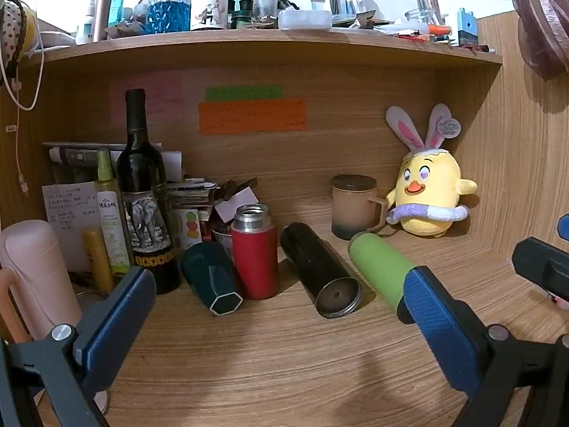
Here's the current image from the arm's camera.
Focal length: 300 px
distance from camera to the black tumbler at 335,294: 35 centimetres
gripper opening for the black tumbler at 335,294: 6 centimetres
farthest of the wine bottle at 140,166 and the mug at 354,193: the mug
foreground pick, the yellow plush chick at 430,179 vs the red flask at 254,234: the red flask
